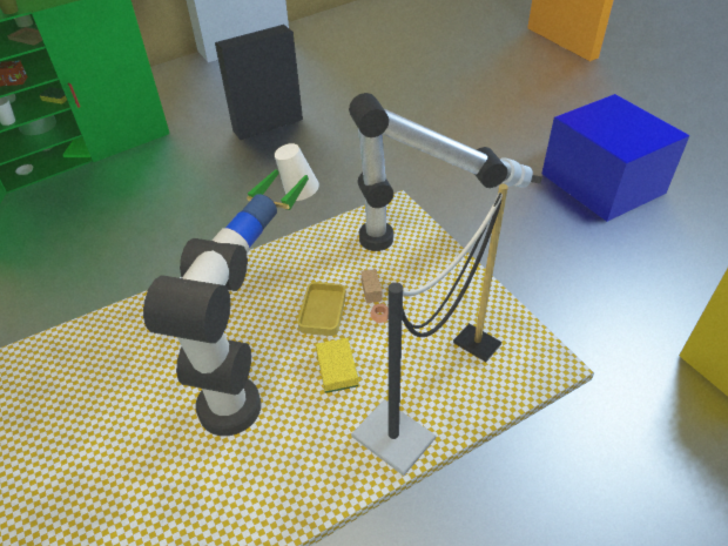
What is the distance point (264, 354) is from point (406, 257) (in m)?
0.435

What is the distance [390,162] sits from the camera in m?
2.857

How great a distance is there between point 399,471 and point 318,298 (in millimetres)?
468

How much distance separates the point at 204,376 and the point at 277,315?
34.7 centimetres

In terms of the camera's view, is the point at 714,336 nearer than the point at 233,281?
No

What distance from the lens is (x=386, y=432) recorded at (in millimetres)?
1160

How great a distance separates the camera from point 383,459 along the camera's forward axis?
1131 millimetres

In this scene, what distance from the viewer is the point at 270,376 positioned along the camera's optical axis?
1278mm

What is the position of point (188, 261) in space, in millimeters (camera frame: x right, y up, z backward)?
(-346, 23, -1200)

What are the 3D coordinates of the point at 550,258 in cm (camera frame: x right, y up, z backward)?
(72.5, 5.5, -237.6)

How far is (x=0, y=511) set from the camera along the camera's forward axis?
1.087m

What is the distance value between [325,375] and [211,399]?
9.12 inches

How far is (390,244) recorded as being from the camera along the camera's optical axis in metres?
1.540

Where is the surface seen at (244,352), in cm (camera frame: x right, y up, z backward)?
(-21.7, -14.6, -111.0)

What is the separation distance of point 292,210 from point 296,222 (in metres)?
0.081

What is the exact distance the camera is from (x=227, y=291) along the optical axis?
39.01 inches

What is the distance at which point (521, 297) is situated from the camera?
223.7 cm

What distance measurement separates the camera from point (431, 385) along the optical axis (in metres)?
1.250

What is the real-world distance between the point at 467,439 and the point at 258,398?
41.4 centimetres
